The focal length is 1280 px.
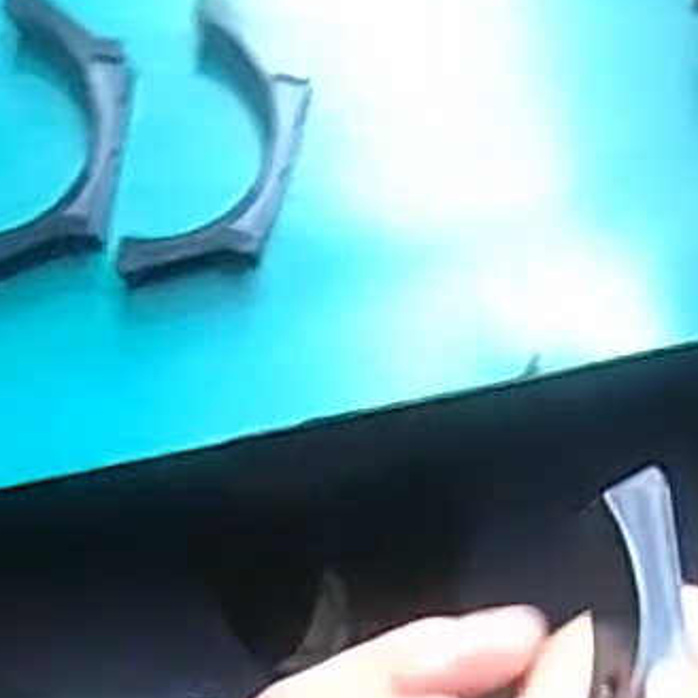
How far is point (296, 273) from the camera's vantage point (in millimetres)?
410

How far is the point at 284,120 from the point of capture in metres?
0.393

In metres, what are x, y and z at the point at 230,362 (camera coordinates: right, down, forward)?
(-0.038, 0.005, 0.406)

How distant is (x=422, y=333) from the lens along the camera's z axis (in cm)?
40.7

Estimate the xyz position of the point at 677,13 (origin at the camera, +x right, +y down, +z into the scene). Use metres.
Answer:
(0.105, -0.107, 0.418)

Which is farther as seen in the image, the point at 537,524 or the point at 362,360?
the point at 537,524

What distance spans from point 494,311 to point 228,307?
84mm

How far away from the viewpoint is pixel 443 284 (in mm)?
410

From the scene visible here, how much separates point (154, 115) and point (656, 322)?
170 millimetres

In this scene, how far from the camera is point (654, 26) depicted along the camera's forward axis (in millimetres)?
419

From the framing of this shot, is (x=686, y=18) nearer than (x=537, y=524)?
Yes

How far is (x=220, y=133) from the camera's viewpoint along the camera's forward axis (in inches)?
16.15

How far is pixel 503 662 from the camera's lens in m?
0.208

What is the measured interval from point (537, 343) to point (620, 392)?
0.164 m

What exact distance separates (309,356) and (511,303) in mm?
66

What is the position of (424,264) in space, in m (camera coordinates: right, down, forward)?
(0.024, -0.027, 0.412)

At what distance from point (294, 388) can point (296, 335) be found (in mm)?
17

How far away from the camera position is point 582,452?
0.562 m

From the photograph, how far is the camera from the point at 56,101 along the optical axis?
40.7 cm

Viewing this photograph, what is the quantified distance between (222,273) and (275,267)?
18 millimetres
